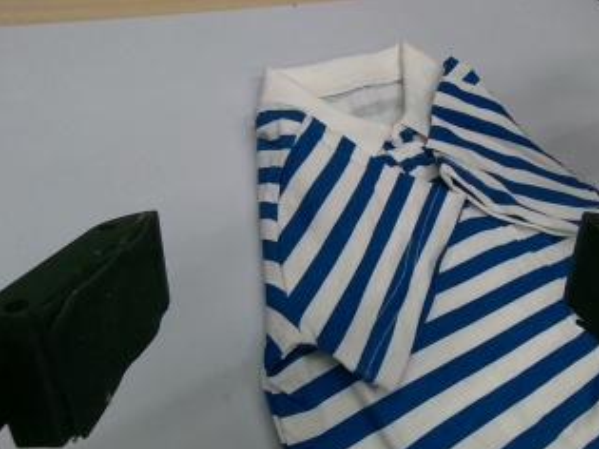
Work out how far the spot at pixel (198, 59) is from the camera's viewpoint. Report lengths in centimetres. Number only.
25.4

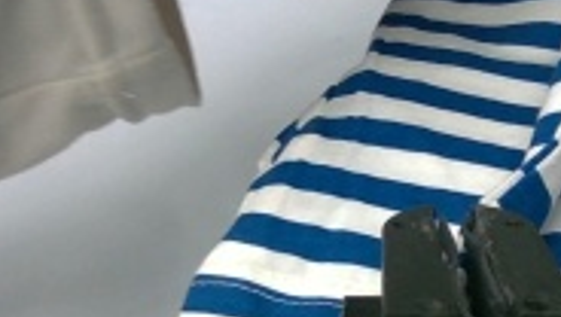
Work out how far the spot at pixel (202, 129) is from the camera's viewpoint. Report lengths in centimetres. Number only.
28.7

